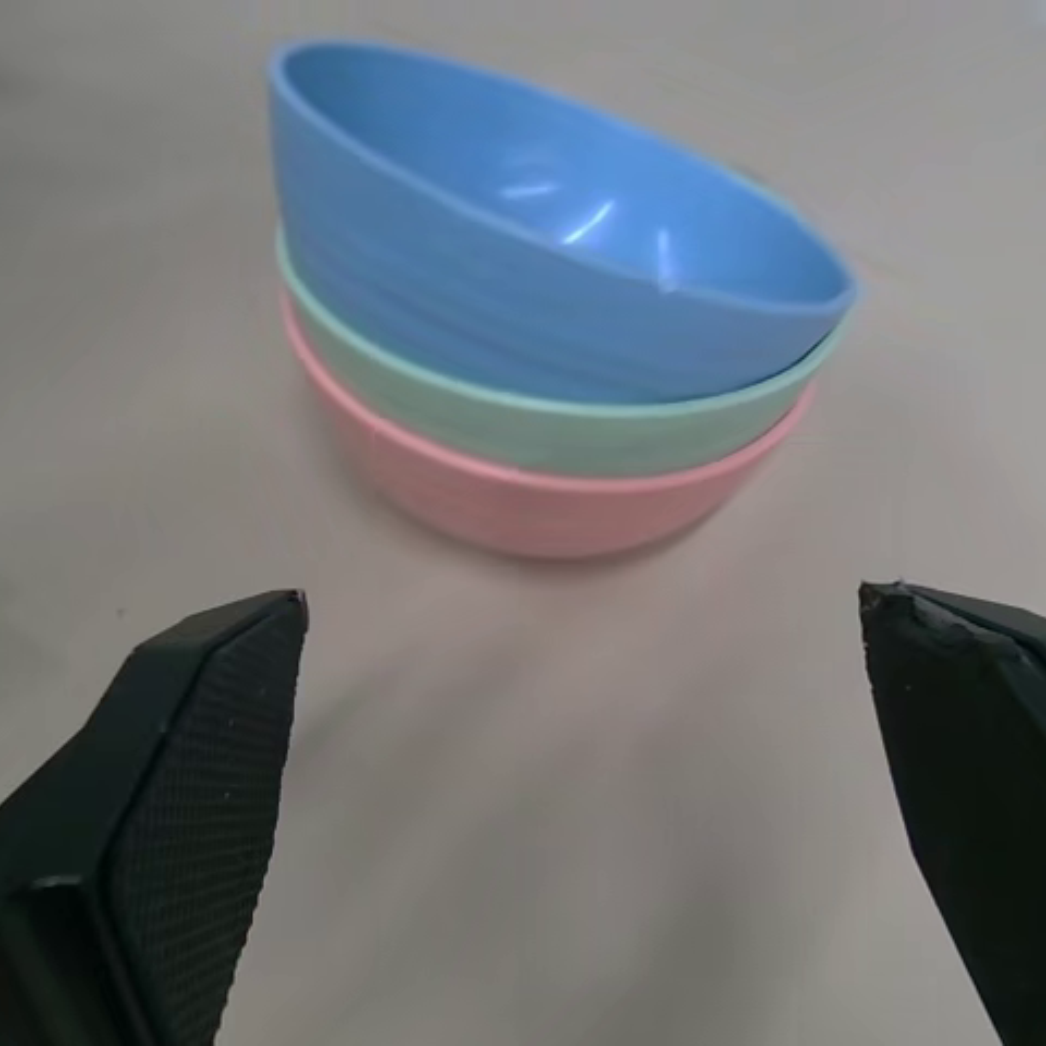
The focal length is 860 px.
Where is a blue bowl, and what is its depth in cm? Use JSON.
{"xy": [497, 229], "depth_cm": 15.8}
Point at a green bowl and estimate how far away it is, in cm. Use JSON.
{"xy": [558, 436], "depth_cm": 17.9}
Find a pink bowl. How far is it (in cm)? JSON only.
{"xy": [482, 502], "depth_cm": 19.4}
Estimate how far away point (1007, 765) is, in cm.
6.9
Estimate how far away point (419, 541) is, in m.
0.230
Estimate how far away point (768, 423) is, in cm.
20.3
